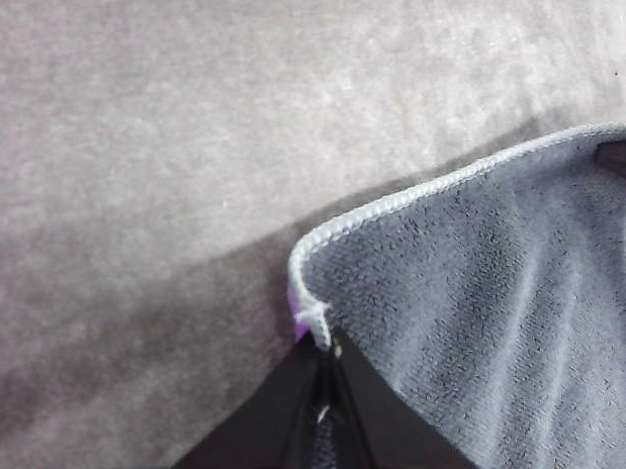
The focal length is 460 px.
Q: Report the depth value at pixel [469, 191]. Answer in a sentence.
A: From the viewpoint of this photo, pixel [469, 191] is 18.9 centimetres away.
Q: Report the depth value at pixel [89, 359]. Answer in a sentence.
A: From the viewpoint of this photo, pixel [89, 359] is 10.6 centimetres away.
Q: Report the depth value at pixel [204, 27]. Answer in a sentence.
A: From the viewpoint of this photo, pixel [204, 27] is 13.4 centimetres away.
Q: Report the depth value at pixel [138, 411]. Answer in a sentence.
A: From the viewpoint of this photo, pixel [138, 411] is 11.0 centimetres away.
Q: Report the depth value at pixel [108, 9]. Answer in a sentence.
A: From the viewpoint of this photo, pixel [108, 9] is 11.8 centimetres away.
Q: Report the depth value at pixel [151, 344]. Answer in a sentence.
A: From the viewpoint of this photo, pixel [151, 344] is 11.4 centimetres away.
